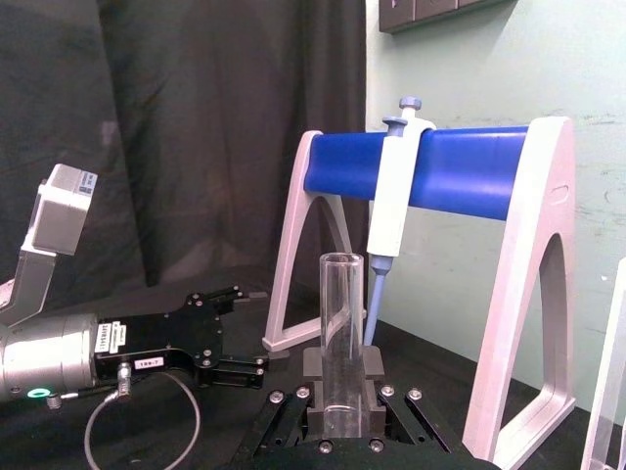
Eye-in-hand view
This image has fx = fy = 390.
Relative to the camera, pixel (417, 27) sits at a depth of 74.3 cm.
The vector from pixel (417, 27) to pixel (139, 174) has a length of 59.5 cm.
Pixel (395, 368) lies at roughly 47.5 cm from the camera.
